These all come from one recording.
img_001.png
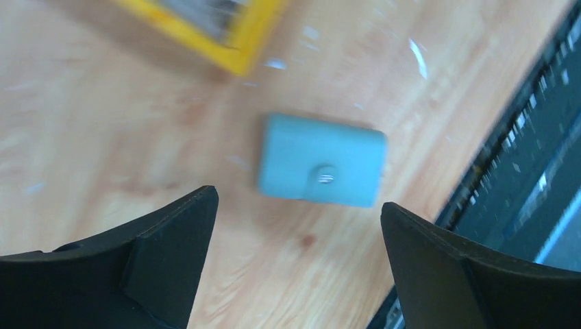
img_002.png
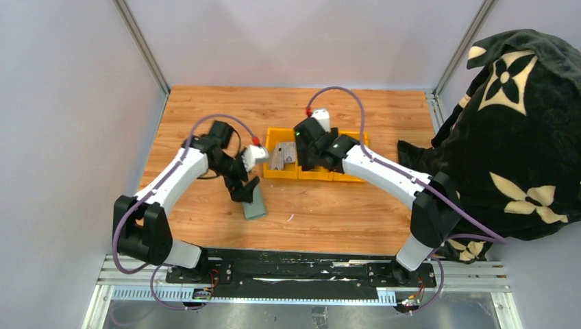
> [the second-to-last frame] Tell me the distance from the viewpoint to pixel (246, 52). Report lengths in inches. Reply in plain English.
Along the camera's viewing axis, pixel (246, 52) is 8.7 in out.
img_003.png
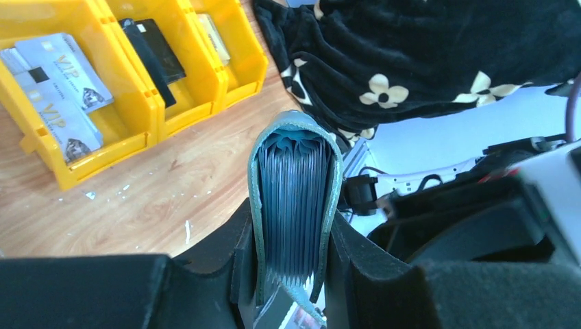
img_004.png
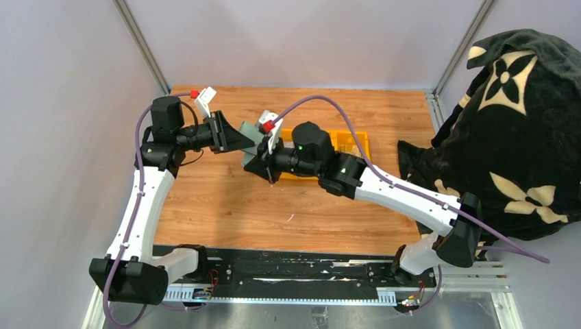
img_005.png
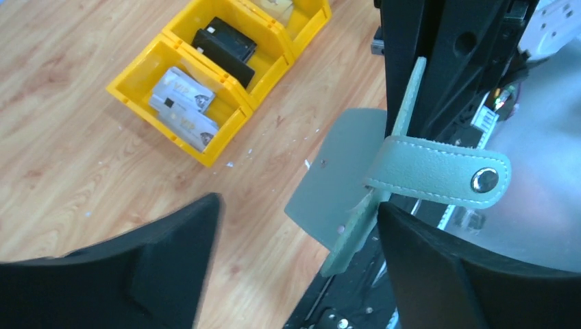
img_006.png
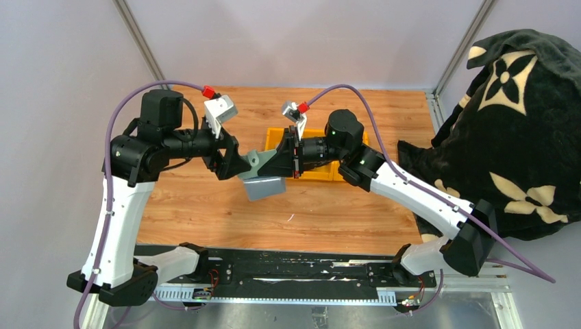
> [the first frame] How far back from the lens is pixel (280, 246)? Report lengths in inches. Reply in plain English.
Pixel (280, 246) appears at a camera distance of 11.7 in.
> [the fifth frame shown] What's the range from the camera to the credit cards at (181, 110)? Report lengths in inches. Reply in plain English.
The scene depth at the credit cards at (181, 110) is 19.0 in.
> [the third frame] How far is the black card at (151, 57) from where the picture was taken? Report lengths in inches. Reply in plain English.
From where the picture was taken, the black card at (151, 57) is about 16.1 in away.
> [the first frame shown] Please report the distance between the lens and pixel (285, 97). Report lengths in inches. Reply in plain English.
In camera coordinates, pixel (285, 97) has a depth of 10.6 in.
